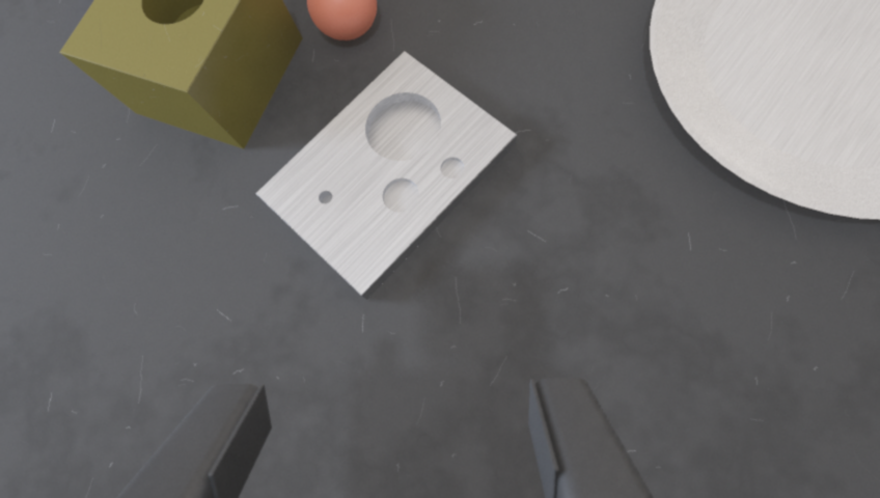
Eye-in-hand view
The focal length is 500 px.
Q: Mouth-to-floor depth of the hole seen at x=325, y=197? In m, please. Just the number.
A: 0.006
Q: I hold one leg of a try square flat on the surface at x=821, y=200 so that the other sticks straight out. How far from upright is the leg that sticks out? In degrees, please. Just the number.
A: 22
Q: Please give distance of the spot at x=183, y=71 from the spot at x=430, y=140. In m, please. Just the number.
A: 0.137
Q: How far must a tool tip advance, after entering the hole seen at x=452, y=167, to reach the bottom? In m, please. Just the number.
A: 0.004
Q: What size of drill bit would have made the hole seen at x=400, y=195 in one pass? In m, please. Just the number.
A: 0.021
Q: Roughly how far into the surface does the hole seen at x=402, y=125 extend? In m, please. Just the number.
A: 0.009
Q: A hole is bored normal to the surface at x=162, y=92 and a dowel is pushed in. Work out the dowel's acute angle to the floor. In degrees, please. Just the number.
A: 0
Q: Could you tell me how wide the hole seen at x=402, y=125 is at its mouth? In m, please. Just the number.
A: 0.046
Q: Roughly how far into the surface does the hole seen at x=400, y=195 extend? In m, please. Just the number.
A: 0.004
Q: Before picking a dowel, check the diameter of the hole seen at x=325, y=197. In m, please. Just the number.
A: 0.008
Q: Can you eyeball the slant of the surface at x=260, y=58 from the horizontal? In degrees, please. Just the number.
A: 90
